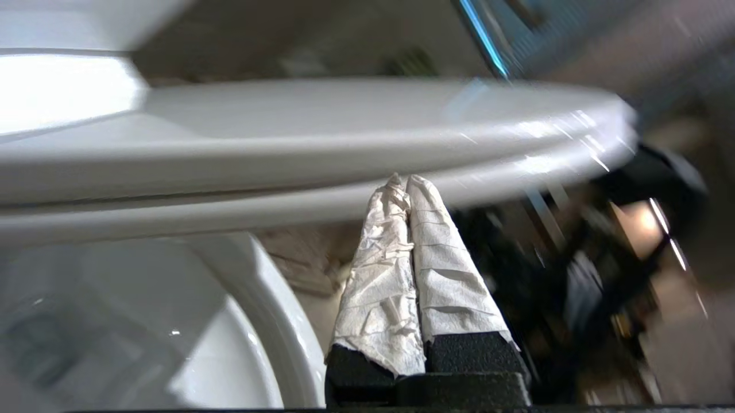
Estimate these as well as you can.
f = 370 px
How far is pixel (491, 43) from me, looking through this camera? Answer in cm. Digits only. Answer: 161.2
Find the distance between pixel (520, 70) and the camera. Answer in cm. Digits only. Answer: 165.8
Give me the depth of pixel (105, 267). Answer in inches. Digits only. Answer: 18.4
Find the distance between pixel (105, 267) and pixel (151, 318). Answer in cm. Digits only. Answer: 9.1
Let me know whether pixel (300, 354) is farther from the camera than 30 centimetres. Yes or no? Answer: Yes.
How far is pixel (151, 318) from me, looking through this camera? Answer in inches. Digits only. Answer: 19.8
